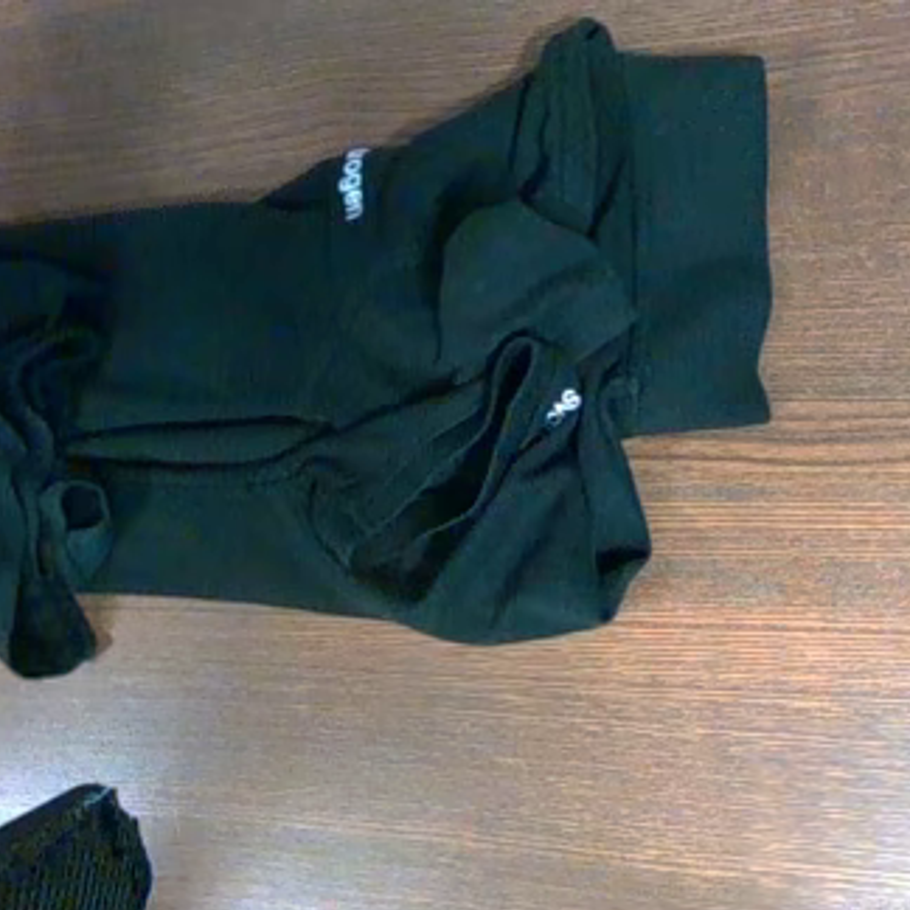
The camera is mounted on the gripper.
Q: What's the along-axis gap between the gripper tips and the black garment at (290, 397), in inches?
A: 13.9 inches
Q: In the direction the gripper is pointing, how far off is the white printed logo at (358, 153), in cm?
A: 40.7 centimeters
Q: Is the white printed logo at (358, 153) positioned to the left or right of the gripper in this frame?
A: left
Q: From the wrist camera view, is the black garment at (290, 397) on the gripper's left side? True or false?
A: true
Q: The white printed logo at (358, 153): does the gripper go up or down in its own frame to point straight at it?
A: up
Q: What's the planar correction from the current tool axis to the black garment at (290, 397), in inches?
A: left: 5.2 inches, then down: 2.6 inches
